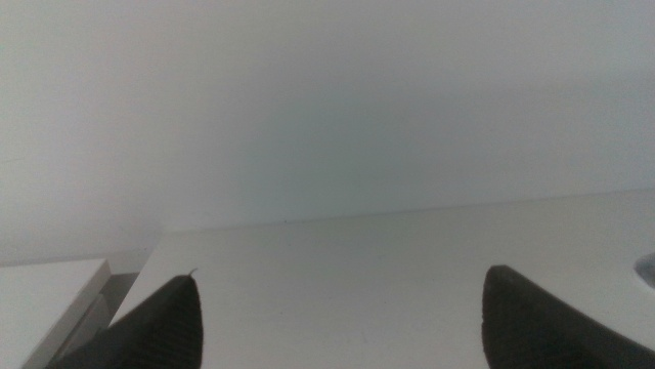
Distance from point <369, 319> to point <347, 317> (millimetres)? Approx. 22 millimetres
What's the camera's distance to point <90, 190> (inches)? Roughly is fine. Approx. 25 inches
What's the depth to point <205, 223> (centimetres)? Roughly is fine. Approx. 67 centimetres
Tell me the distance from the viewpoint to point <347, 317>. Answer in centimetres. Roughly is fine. Approx. 45 centimetres
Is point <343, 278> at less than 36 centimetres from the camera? Nope
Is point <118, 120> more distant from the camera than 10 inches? Yep
